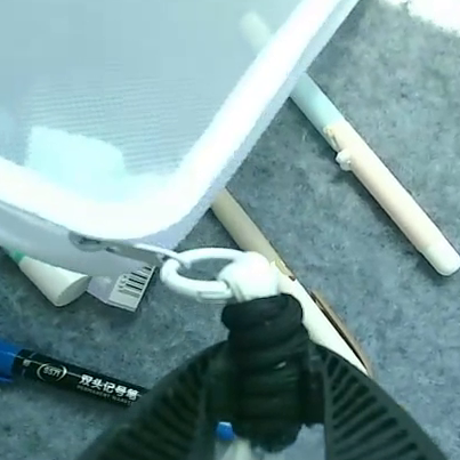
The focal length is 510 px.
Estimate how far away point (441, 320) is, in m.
0.219
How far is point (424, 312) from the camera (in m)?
0.219
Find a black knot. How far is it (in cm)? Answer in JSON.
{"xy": [268, 343], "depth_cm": 11.0}
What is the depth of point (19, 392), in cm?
21.4
